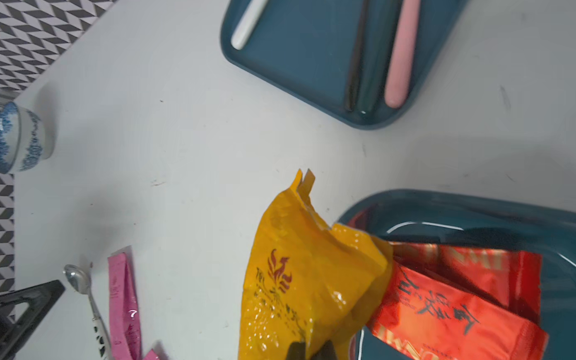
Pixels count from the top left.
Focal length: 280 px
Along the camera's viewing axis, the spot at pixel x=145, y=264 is 13.7 in out.
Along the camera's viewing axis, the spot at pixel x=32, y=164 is 18.9 in out.
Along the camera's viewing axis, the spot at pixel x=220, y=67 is 12.0 in out.
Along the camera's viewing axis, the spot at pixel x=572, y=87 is 6.6 in out.
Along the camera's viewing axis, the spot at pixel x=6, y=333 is 10.6 in out.
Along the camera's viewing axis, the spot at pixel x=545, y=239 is 6.5 in out.
